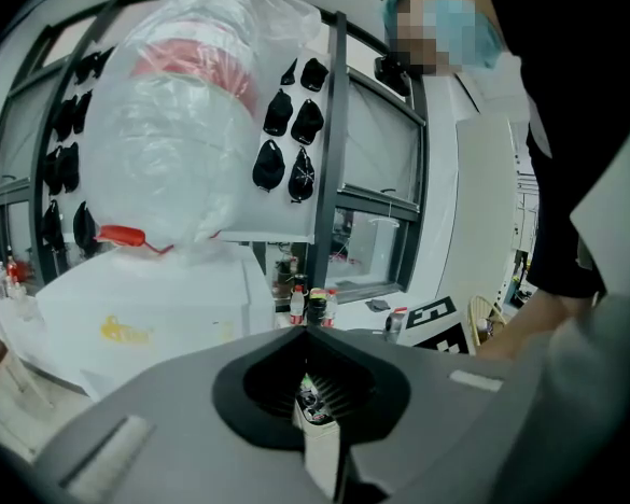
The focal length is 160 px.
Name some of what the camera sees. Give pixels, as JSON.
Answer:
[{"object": "dispenser", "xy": [153, 316]}]

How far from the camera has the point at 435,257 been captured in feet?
3.651

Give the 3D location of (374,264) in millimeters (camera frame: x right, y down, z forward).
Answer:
(468, 99, 1251)

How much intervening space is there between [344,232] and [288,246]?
364mm

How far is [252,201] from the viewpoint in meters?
0.717

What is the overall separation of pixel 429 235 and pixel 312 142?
109.5 cm

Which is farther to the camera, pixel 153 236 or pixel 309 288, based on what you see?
pixel 309 288

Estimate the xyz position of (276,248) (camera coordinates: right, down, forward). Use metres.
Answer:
(-0.219, -0.021, 0.896)

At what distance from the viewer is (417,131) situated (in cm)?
104.1

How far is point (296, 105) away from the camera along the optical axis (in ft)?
2.182

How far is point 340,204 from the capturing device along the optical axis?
85.4 cm

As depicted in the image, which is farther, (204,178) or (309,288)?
(309,288)

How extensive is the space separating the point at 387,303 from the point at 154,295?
122.4 cm

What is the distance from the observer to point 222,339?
0.424 feet

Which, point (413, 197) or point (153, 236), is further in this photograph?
point (413, 197)

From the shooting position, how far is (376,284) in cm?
126.5

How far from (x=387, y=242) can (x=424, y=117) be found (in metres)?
1.166

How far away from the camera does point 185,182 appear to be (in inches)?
4.80
